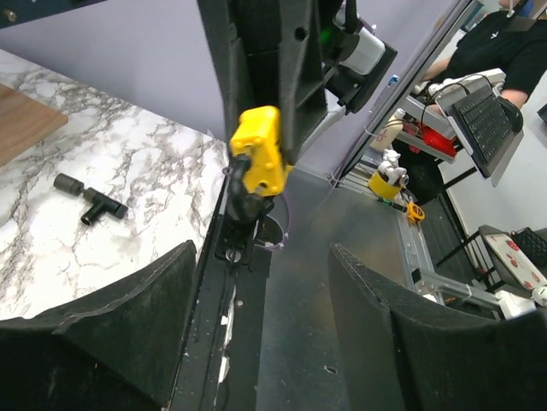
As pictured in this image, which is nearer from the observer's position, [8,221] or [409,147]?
[8,221]

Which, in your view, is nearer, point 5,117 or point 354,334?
point 354,334

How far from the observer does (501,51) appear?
4.034 feet

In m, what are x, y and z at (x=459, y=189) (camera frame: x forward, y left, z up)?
(2.848, -1.573, 0.171)

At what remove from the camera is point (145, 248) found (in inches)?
23.28

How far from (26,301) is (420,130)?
4.681ft

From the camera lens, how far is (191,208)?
69.4 centimetres

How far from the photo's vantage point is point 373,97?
81.3cm

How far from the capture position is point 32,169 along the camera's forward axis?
0.60 m

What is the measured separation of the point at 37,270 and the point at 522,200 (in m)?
2.73

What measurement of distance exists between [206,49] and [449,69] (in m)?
1.17

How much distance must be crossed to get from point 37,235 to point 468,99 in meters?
0.82

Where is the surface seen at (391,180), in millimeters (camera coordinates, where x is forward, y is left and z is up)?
(990, -344, 87)

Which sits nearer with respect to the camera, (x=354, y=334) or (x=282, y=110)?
(x=354, y=334)

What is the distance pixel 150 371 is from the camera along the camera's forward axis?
0.10m

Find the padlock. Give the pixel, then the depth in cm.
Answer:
(258, 150), 19.2 cm

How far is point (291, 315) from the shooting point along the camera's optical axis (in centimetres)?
62.6

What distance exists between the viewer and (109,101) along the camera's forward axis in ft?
2.62
